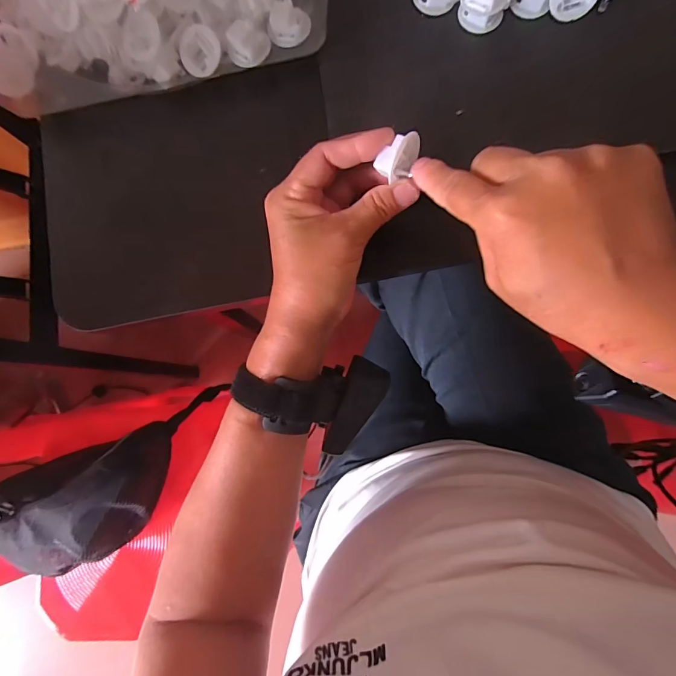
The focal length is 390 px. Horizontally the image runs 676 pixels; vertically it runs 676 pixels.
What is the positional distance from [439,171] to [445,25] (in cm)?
17.5

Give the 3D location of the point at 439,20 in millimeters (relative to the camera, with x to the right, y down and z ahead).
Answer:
(80, -248, 306)

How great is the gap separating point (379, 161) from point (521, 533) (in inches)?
9.55

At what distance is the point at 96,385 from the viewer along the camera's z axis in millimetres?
1065

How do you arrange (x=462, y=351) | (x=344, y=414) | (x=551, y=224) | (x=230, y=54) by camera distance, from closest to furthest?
(x=551, y=224) < (x=344, y=414) < (x=230, y=54) < (x=462, y=351)

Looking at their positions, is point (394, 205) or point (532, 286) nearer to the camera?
point (532, 286)

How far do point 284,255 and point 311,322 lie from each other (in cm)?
4.6

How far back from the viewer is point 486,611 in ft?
0.659

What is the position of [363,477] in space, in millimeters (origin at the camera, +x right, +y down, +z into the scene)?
(26, 141, 395)

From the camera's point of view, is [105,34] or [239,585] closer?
[239,585]

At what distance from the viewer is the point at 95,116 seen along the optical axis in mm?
311

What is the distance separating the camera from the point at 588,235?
0.544 ft

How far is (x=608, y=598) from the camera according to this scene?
198 millimetres

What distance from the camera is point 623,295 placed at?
16.7cm

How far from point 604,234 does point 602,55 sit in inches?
9.51

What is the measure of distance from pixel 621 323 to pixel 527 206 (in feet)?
0.217

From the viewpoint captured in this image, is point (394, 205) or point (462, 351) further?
point (462, 351)

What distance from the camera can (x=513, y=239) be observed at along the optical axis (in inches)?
6.97

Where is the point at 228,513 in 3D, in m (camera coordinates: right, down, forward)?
(-0.068, 0.109, 0.243)

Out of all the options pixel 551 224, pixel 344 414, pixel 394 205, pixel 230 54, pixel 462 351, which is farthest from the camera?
pixel 462 351

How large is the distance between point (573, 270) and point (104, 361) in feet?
2.370

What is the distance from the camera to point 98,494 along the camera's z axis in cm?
48.4

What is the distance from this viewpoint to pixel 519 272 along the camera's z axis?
18.3 cm
